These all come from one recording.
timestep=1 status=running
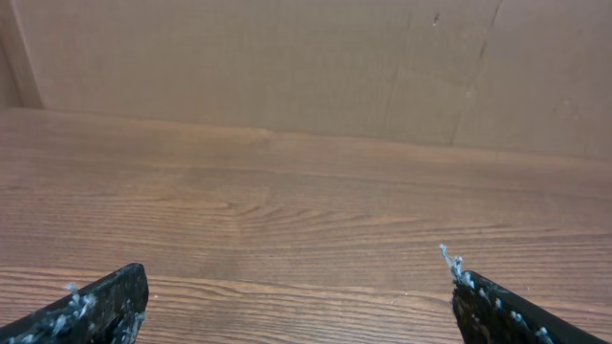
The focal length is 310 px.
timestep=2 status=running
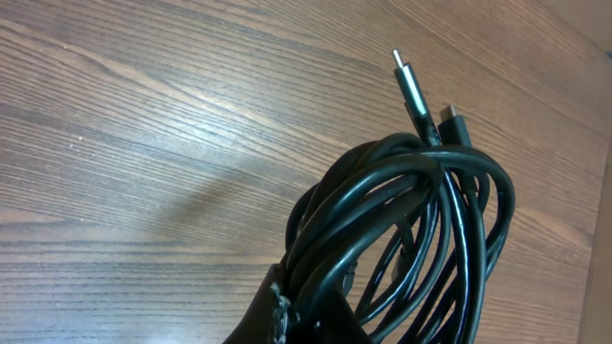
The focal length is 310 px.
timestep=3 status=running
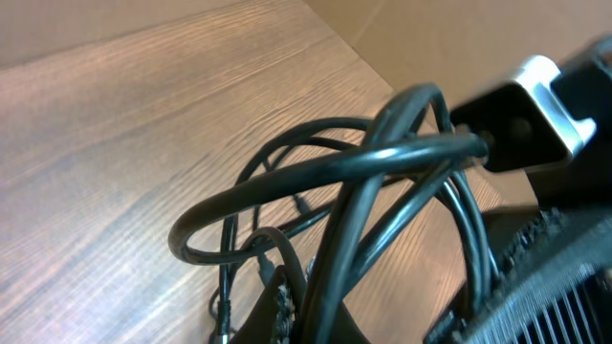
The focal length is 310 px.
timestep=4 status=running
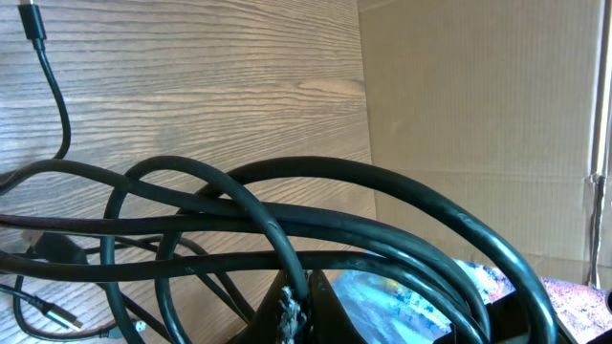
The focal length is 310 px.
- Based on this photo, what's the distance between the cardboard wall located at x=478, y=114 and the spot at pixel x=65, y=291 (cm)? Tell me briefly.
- My estimate is 70.8 centimetres.
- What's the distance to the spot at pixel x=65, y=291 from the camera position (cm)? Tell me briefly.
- It's 30.3 centimetres away.
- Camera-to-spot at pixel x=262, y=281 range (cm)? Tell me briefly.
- Its depth is about 51.2 centimetres.
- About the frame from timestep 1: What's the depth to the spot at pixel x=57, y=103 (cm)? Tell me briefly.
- 60.1 centimetres, roughly.
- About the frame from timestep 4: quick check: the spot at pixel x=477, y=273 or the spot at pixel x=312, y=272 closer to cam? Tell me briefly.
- The spot at pixel x=312, y=272 is closer to the camera.
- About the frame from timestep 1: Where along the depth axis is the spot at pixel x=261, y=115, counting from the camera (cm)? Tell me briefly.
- About 60.9 centimetres from the camera.
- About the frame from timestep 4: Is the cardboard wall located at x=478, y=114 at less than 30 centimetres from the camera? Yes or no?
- No
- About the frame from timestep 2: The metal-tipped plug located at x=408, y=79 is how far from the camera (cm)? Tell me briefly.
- About 11.8 centimetres.
